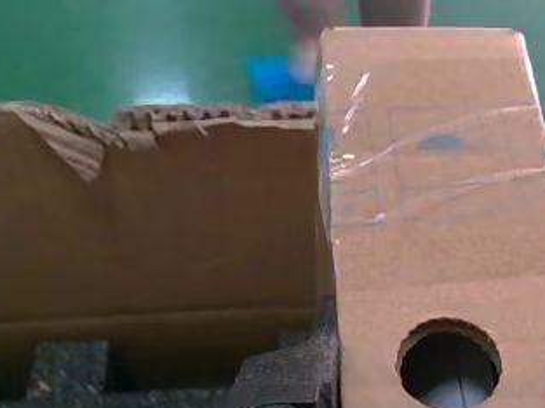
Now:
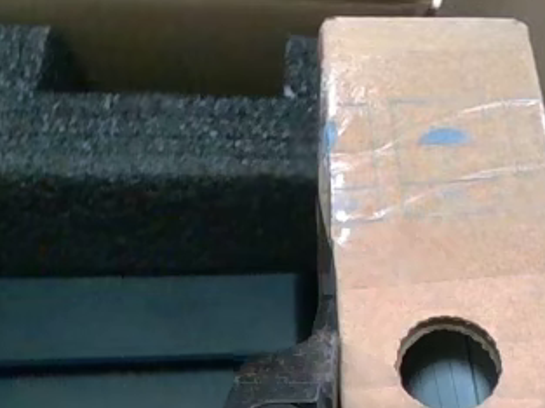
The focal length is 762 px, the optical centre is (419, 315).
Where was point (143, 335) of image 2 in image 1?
out of view
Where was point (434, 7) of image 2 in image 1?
hidden
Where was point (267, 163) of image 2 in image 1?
out of view
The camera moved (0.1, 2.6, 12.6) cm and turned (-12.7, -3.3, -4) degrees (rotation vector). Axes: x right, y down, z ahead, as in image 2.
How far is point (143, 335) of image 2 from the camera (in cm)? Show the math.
Match in image 1: out of view, so can't triangulate
Depth ≈ 33.9 cm
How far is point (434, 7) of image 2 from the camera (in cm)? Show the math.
Match in image 1: hidden, so can't triangulate
Depth ≈ 34.7 cm
